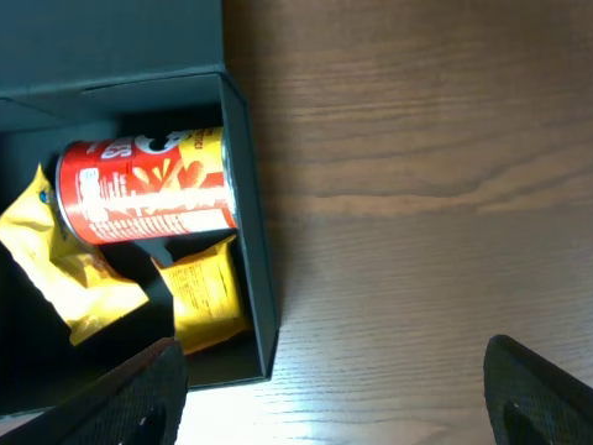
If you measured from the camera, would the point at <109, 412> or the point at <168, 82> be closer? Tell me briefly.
The point at <109, 412>.
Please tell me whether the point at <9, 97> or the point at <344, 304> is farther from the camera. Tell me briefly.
The point at <344, 304> is more distant.
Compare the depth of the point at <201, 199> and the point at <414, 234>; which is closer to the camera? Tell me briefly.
The point at <201, 199>, it seems.
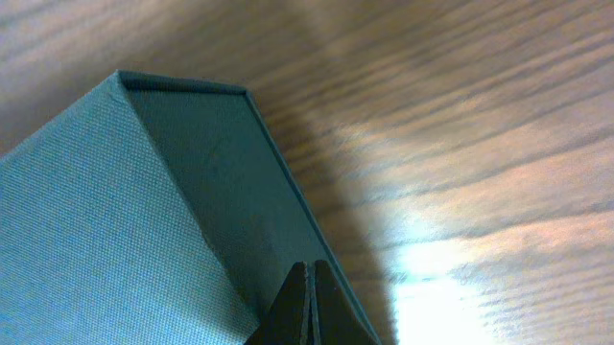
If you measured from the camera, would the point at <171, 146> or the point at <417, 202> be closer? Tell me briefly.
The point at <171, 146>.
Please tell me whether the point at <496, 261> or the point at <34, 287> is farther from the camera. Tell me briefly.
The point at <496, 261> is more distant.
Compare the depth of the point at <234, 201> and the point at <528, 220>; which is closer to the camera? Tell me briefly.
The point at <234, 201>, it seems.
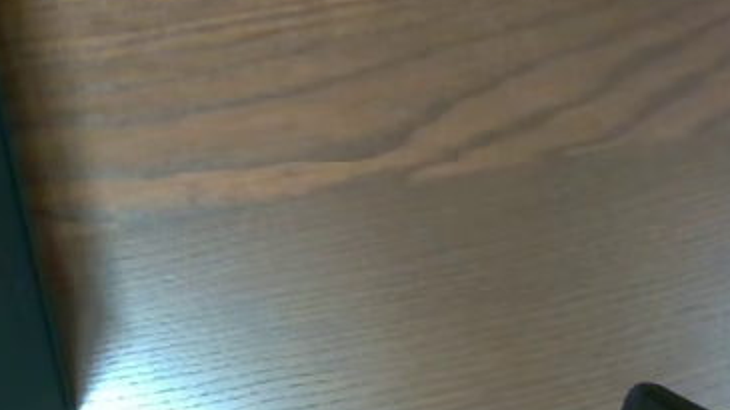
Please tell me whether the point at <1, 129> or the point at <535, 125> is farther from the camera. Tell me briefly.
The point at <535, 125> is more distant.
